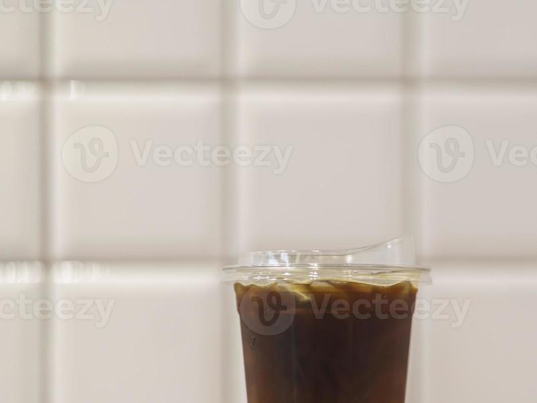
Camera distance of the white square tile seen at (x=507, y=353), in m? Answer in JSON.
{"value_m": 1.017}
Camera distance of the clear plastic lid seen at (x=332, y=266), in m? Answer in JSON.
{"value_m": 0.739}
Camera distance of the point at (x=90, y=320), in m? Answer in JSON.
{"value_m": 1.018}
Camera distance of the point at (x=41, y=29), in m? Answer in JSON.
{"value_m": 1.025}
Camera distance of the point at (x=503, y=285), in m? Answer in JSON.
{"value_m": 1.020}
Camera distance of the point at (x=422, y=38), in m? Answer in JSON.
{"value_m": 1.023}
